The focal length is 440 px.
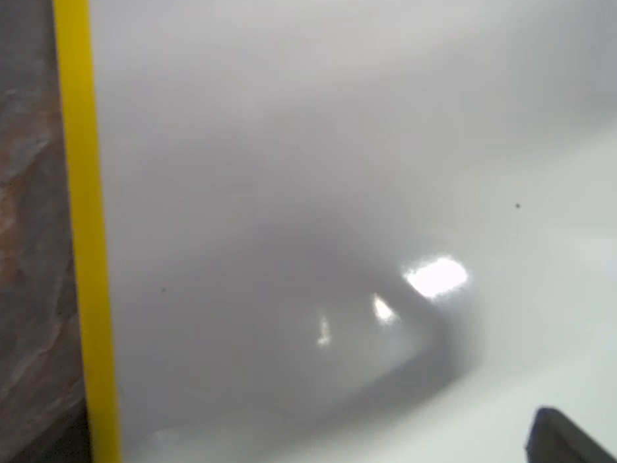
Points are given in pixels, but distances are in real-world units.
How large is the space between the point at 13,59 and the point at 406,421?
0.118 meters

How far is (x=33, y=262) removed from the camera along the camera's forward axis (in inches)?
3.52

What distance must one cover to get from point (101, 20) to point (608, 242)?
125mm

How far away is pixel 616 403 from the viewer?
0.430ft

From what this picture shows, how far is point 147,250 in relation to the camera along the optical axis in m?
0.094

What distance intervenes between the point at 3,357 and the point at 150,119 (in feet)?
0.180

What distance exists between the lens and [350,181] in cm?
9.9

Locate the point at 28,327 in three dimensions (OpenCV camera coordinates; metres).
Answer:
(-0.058, 0.018, 0.092)

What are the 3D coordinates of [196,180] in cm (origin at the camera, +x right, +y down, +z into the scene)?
(-2.3, -1.0, 9.2)

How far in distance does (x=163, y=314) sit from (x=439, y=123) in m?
0.072

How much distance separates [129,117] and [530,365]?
11.5cm

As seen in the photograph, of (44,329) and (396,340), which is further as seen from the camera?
(396,340)

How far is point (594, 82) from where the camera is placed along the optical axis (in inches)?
4.00

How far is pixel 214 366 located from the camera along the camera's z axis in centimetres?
10.4

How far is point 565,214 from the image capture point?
0.358 feet

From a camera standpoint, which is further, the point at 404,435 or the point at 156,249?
the point at 404,435

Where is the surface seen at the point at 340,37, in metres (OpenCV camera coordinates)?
(0.007, -0.038, 0.089)

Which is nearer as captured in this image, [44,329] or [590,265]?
[44,329]

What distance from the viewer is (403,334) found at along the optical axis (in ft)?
0.374

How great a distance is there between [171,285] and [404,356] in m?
0.060

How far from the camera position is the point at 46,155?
0.085 meters
